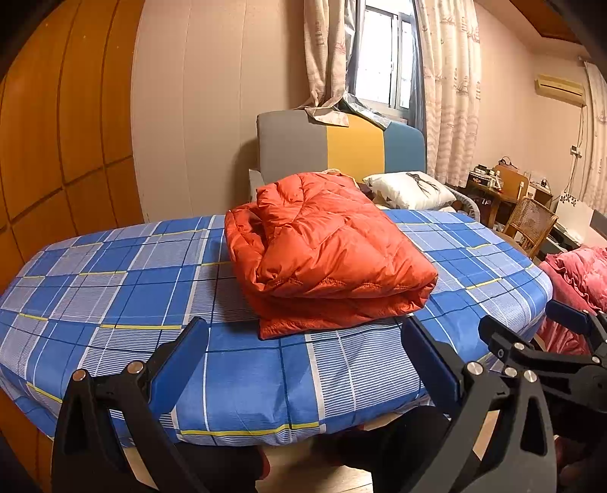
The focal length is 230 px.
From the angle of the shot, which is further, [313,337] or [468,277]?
[468,277]

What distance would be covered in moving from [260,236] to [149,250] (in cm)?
34.6

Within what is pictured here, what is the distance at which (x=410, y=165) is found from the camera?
1.431 meters

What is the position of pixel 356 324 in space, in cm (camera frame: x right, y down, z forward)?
(7.5, 10.0, 31.4)

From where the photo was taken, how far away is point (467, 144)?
58.71 inches

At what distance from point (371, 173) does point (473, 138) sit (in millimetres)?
1177

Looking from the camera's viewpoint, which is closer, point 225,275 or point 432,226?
point 225,275

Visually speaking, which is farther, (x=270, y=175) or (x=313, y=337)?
(x=270, y=175)

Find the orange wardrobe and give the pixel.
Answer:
(57, 133)

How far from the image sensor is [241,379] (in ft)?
0.803

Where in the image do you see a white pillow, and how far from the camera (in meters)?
(409, 186), 1.085 meters

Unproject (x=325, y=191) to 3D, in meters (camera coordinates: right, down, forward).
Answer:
(0.038, -0.108, 0.395)

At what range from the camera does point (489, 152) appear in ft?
5.807

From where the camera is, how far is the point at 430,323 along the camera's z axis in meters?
0.330

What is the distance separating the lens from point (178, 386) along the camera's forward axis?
7.6cm

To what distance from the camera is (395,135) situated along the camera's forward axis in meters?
1.337

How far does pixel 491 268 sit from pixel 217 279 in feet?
2.224

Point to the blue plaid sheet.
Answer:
(113,280)

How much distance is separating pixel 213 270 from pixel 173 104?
1.490m

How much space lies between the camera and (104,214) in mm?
984
